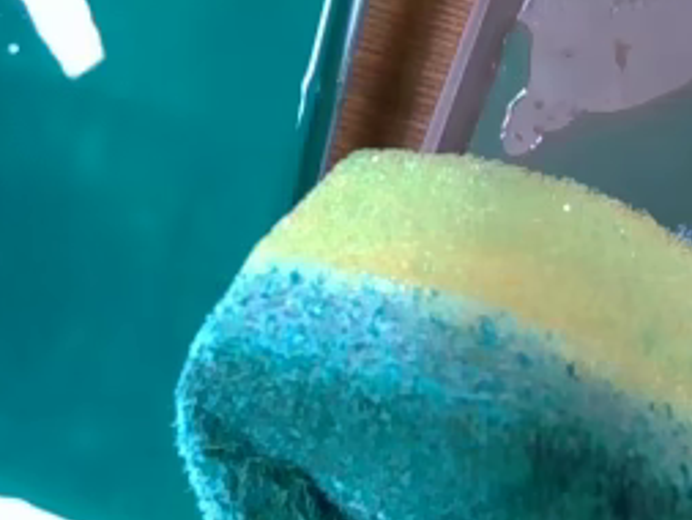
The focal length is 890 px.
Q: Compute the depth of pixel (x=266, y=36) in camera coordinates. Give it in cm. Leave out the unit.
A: 24.0
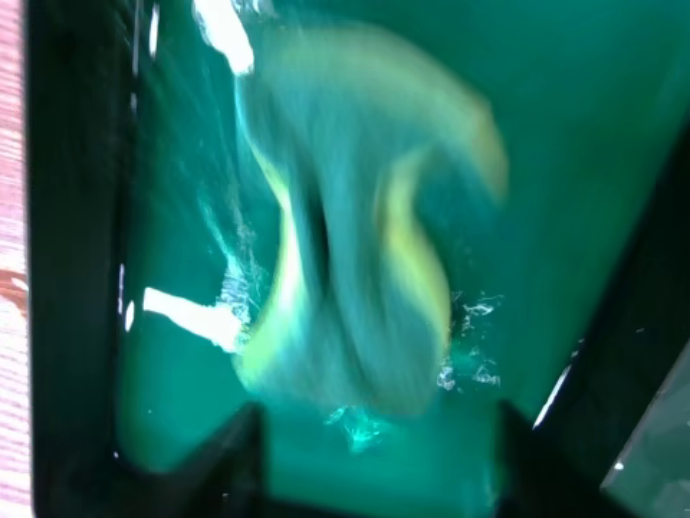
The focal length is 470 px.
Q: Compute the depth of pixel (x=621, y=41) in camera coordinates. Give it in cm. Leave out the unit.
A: 13.2
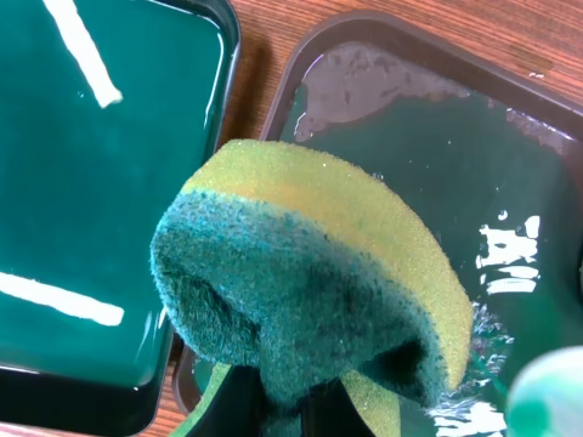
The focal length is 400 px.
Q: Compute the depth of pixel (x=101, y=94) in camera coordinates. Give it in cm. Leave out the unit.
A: 22.4
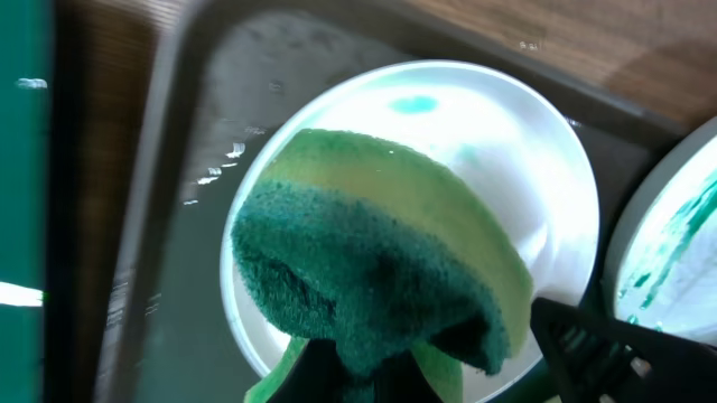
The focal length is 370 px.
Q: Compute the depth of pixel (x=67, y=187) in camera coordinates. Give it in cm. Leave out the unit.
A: 15.4
